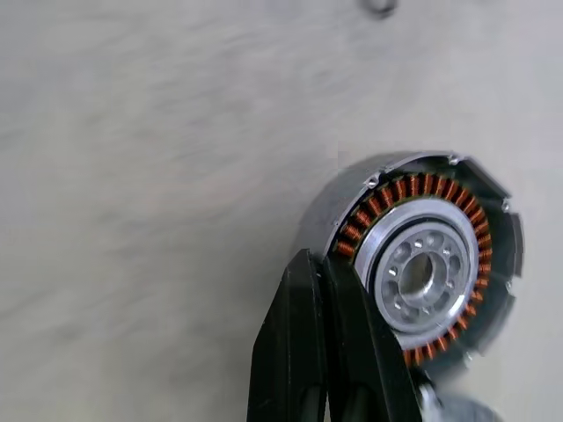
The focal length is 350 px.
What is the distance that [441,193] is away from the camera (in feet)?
0.360

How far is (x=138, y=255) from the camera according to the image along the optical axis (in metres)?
0.114

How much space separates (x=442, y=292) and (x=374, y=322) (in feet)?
0.180

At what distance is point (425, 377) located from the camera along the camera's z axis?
0.115 m

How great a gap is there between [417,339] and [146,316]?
0.289 feet

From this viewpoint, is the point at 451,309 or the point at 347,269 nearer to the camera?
the point at 347,269

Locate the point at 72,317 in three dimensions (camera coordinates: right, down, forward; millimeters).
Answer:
(-64, 34, 106)

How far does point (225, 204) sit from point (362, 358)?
0.078m

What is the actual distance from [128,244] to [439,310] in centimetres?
10.3

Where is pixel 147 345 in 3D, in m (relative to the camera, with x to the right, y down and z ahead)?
(-0.042, 0.044, 0.112)

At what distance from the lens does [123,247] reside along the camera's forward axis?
0.371 feet

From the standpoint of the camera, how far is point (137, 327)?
0.112 m

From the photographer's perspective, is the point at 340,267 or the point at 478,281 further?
the point at 478,281

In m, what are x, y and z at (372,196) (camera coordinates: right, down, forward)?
(0.028, -0.004, 0.103)

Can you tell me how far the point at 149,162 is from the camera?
11.8 cm

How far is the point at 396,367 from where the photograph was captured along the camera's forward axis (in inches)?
2.43

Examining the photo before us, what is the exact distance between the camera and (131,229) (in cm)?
11.4

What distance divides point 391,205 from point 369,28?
9.8 cm

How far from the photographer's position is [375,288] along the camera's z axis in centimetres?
10.2

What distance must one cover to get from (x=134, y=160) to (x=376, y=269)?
0.280 ft
